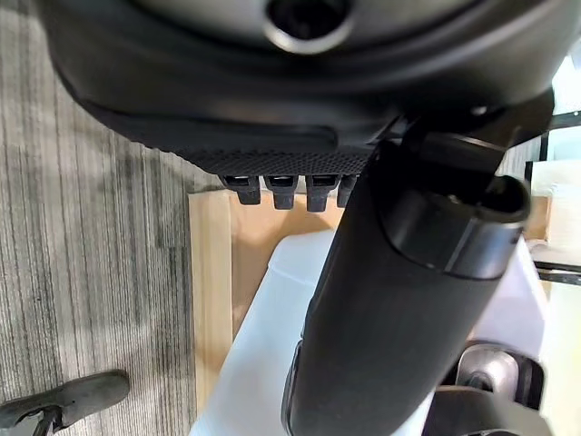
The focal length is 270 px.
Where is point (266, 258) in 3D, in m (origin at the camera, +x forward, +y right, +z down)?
(0.459, -0.063, 0.048)

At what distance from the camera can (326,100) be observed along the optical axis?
1.85 inches

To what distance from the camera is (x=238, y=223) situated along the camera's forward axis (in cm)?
42.9

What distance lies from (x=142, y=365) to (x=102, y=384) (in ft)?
0.226

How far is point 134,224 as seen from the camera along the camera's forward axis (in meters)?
0.505

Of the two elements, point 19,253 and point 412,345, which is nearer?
point 412,345

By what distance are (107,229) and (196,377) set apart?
343 millimetres

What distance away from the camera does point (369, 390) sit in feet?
0.223

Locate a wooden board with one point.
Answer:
[213, 264]

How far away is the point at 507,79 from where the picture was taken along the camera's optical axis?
0.044m

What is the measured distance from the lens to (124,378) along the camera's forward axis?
51.9 centimetres

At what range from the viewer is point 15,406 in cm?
41.8

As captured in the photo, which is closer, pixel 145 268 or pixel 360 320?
pixel 360 320

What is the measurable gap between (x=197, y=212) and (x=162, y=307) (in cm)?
20.4

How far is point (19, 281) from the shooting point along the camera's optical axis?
0.423 metres

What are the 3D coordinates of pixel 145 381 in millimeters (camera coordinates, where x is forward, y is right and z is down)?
(546, -312, 299)

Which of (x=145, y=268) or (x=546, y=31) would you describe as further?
(x=145, y=268)

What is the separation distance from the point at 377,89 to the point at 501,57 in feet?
0.058
